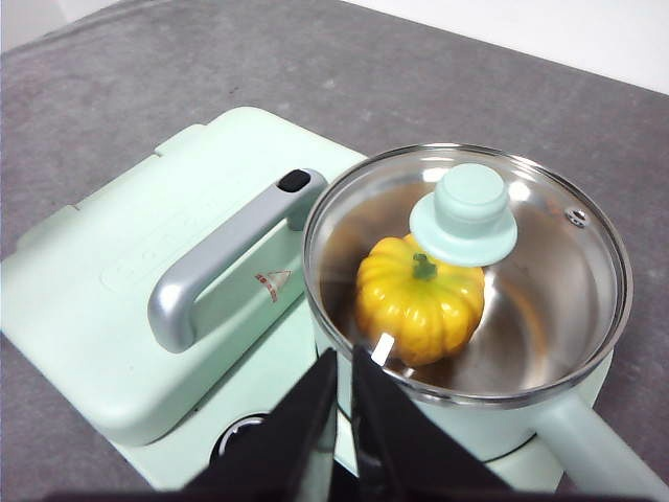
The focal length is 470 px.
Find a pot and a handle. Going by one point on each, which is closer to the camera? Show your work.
Pot: pixel (558, 295), depth ≈ 25.9 cm
Handle: pixel (289, 199), depth ≈ 29.0 cm
Depths: 25.9 < 29.0
Closer: pot
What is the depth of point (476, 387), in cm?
28.0
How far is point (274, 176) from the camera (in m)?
0.358
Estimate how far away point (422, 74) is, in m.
0.608
